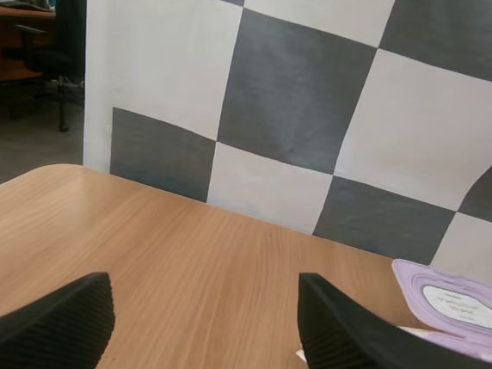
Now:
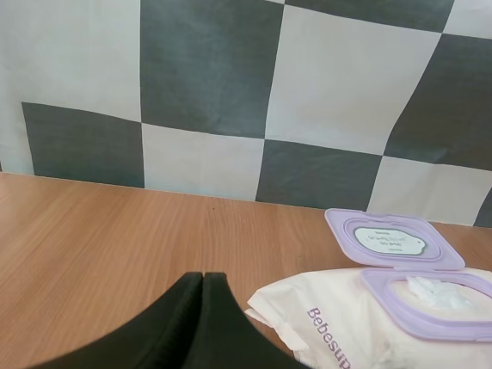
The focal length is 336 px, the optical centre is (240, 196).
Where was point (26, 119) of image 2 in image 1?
[113, 123]
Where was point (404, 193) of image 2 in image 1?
[475, 255]
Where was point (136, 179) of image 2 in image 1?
[200, 193]
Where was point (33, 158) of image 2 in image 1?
[111, 158]
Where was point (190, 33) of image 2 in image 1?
[279, 64]
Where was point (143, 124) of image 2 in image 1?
[217, 143]
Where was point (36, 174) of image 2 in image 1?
[111, 173]
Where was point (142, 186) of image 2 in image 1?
[204, 200]
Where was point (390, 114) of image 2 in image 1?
[472, 170]
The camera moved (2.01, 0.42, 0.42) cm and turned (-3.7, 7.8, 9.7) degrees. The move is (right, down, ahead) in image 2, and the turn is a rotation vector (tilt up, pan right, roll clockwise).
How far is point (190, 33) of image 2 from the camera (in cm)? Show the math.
Match in image 1: (279, 64)
Lens distortion: small
Corrected for the turn = (279, 64) rotated by (3.7, -7.8, -9.7) degrees = (209, 38)
Disparity in x = 209 − 190 = 19 px
Pixels from centre = 209 − 240 = -31 px
Depth = (focal length × move right − pixels from centre × move ahead) / disparity = (336 × 2.01 − (-31) × 0.42) / 19 = (675.36 − (-13.02)) / 19 = 688.38 / 19 = 36.2 cm
